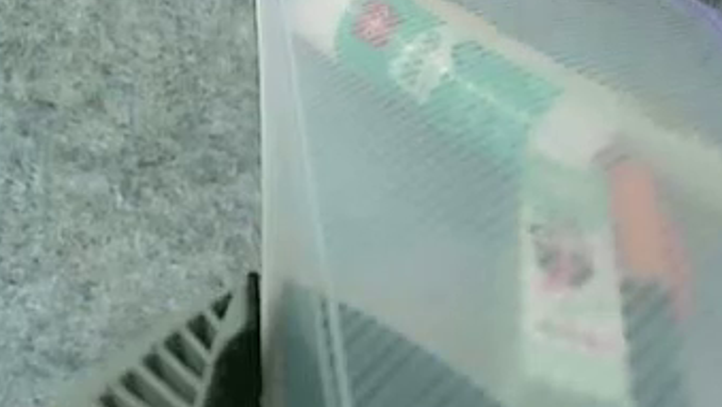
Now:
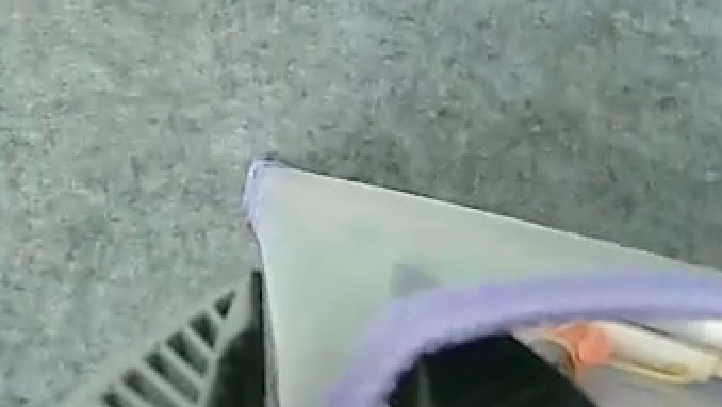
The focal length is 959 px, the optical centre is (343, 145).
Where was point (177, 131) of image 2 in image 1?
out of view
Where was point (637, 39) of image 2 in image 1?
out of view
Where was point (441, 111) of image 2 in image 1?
out of view
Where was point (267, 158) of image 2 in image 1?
out of view
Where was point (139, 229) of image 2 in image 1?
out of view
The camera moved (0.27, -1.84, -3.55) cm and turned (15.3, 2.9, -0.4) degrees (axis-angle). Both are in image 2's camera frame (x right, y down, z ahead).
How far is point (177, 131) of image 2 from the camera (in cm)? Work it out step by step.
Match in image 1: out of view, so can't triangulate
Depth by eye ≈ 30.5 cm
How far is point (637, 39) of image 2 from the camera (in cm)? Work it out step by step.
Match in image 1: out of view, so can't triangulate
Depth by eye ≈ 33.9 cm
